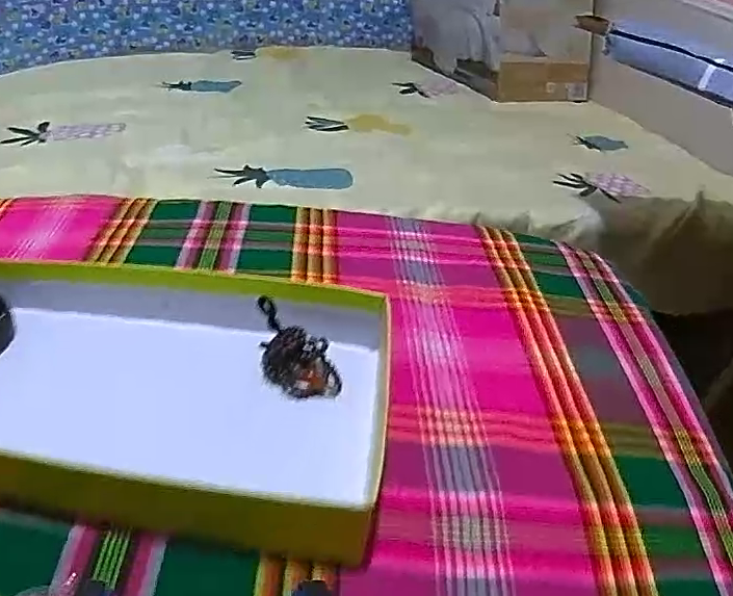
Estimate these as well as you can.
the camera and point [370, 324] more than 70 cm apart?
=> no
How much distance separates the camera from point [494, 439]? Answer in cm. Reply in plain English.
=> From the lens, point [494, 439] is about 30.3 cm away.
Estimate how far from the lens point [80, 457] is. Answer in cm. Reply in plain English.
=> Point [80, 457] has a depth from the camera of 25.1 cm.
